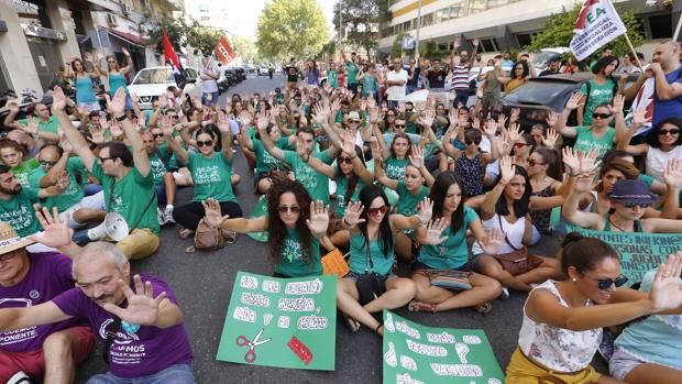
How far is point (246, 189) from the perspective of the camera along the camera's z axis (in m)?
6.49

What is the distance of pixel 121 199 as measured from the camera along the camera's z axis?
13.2ft

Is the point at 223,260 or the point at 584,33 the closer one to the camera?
the point at 223,260

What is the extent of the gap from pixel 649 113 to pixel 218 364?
596 cm

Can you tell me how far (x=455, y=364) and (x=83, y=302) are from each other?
99.7 inches

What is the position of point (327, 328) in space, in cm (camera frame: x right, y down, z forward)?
(-11, 110, 279)

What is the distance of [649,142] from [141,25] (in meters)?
32.5

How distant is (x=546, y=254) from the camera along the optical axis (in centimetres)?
424

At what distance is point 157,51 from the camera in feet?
86.1

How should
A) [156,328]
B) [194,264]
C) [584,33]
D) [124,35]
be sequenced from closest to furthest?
[156,328], [194,264], [584,33], [124,35]

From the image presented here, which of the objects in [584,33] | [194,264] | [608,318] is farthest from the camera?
[584,33]

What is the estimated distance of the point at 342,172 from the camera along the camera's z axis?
14.3 ft

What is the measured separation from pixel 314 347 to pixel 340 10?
2166 inches

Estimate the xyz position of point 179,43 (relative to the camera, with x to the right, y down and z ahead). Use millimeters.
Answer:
(-11909, -10974, 25531)

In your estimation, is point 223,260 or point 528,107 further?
point 528,107

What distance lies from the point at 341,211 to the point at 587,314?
3.00m

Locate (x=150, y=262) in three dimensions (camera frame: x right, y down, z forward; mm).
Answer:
(-2302, 849, 4168)

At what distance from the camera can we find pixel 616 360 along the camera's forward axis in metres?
2.40

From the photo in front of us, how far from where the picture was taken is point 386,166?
4.79 metres

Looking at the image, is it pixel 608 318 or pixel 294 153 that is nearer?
pixel 608 318

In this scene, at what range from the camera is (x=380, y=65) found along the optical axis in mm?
17203

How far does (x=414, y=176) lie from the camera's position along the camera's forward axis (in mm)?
3746

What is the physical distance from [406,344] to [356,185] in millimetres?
1989
